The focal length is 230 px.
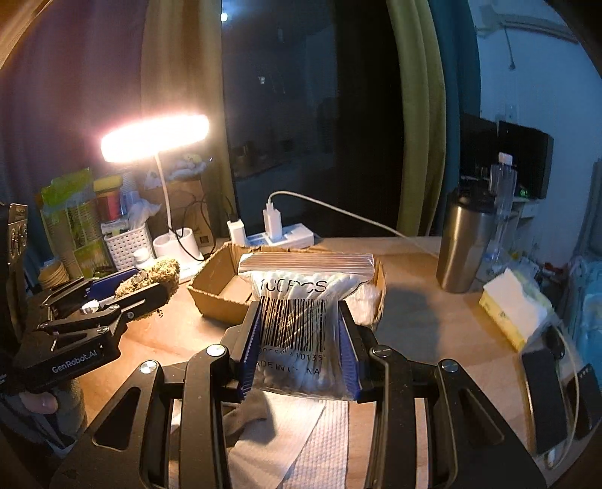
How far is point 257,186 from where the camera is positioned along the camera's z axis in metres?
0.81

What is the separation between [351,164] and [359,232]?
29.4 centimetres

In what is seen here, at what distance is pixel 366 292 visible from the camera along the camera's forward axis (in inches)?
10.34

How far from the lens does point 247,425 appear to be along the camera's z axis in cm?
18.6

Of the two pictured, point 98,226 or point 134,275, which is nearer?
point 134,275

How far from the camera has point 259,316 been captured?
111 millimetres

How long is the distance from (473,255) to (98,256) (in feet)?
2.29

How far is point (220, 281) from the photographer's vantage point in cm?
38.2

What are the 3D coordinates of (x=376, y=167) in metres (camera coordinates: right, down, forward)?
(0.327, -0.322, 0.878)

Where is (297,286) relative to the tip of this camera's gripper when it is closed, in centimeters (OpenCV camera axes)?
(-0.1, -1.5, -0.5)

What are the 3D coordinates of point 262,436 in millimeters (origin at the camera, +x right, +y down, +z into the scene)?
(-36, 194, 175)

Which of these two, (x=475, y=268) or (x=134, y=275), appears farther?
(x=475, y=268)

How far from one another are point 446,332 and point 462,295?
9.9 cm

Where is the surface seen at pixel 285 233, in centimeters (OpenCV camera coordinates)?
(-2.7, -2.9, 51.9)

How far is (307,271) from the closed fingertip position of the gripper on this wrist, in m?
0.02

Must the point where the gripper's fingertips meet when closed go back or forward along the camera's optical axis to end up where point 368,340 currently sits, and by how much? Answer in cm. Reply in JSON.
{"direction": "back", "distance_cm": 4.4}

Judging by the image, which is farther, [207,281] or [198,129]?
[207,281]

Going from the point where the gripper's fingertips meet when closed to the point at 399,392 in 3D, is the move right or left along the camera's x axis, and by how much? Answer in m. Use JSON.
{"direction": "right", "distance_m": 0.029}

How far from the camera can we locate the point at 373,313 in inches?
9.36

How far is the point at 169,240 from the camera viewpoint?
43.7 centimetres

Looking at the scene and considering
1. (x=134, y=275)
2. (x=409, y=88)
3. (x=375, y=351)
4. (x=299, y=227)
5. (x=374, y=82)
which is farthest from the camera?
(x=374, y=82)

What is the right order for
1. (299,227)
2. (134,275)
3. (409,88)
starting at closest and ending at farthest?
1. (134,275)
2. (299,227)
3. (409,88)

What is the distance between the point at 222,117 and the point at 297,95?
0.38 m

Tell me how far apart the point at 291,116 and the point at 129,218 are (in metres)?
0.64

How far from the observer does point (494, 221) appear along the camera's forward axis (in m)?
0.25

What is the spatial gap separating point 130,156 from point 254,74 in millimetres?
641

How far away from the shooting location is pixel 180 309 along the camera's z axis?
352 mm
